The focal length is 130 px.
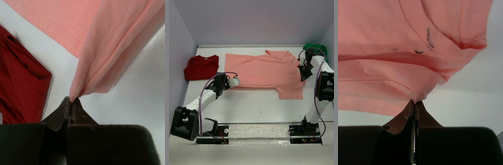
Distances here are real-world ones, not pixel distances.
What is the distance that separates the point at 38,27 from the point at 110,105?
17.9 centimetres

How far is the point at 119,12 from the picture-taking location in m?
0.126

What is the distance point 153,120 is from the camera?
17.4 centimetres

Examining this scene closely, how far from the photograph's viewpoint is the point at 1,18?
295 mm

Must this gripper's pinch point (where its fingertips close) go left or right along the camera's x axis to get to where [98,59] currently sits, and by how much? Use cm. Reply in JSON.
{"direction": "right", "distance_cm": 2.7}

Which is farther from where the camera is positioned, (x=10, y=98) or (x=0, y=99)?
(x=0, y=99)

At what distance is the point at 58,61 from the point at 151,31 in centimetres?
15.1

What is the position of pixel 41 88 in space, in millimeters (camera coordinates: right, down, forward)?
(-77, 11, 253)

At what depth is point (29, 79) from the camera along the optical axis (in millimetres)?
247

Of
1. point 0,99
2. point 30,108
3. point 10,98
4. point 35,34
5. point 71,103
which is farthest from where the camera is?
point 0,99

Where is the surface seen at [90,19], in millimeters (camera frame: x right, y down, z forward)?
(10, -78, 169)

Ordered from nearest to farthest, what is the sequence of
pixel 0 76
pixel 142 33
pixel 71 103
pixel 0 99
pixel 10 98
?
pixel 71 103
pixel 142 33
pixel 0 76
pixel 10 98
pixel 0 99

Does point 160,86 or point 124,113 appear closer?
point 160,86

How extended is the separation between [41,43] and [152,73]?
0.191 metres

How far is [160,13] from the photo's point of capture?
0.415 ft

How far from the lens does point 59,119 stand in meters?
0.083

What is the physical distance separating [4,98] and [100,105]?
0.302 meters

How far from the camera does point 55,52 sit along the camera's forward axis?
0.234m

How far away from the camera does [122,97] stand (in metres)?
0.188

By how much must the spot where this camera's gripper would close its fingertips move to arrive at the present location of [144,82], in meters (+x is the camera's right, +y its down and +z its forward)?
(0.085, -0.018, 0.015)

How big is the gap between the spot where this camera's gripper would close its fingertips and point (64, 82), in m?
0.104

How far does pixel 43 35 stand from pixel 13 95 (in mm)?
212

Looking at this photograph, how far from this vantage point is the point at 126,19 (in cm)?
12.7

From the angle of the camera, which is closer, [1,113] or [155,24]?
[155,24]

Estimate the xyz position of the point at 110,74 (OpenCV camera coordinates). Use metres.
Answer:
(0.036, -0.011, 0.175)

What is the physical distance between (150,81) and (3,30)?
1.023ft

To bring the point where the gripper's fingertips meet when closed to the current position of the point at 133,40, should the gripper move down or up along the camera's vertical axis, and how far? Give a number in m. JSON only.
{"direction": "up", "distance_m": 0.064}
